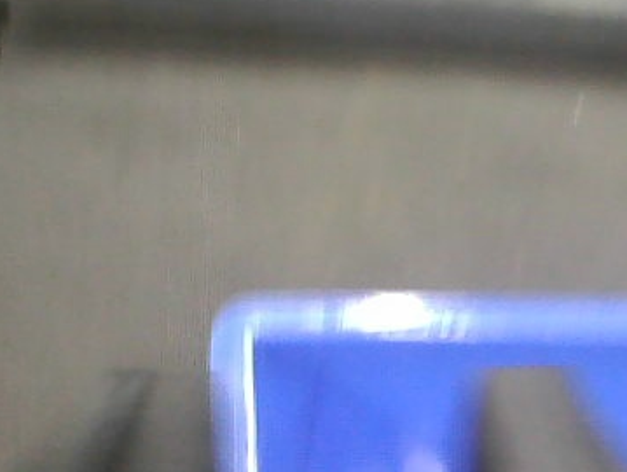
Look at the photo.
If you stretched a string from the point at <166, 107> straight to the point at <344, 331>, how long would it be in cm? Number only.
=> 47.9
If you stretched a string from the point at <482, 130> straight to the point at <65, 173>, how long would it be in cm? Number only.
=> 37.9
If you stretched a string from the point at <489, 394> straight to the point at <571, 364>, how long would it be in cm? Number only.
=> 30.5
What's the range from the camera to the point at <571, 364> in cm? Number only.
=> 38.3
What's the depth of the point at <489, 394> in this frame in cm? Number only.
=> 9.6
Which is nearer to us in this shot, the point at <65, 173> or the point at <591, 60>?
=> point at <65, 173>
